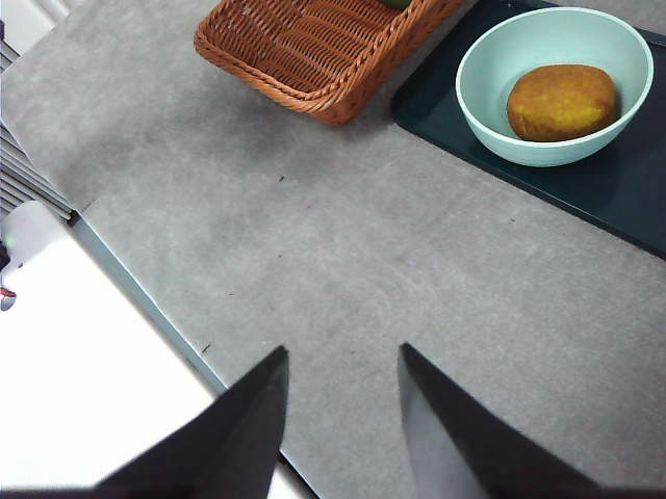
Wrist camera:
What's the z-distance of the single round brownish-orange fruit seen at [562, 100] from the camera, in inches? Leave out the unit. 12.2
What's the distance to the spot at [498, 341] from the camera position, in inches? Leave out the unit. 11.9
which one is more distant the spot at [93, 204] or the spot at [292, 463] spot at [93, 204]
Please determine how far apart the spot at [624, 296] and the single round brownish-orange fruit seen at [562, 100] are. (Unit: inches) Leave out the unit. 5.2
What's the camera depth reading for the spot at [607, 95], in inches? Leave out the unit. 11.9
How far does the camera sit from the spot at [624, 296], in inches? Leave out the unit. 11.5
Which is closer to the camera if you compare the spot at [516, 230] and the spot at [183, 23]? spot at [516, 230]
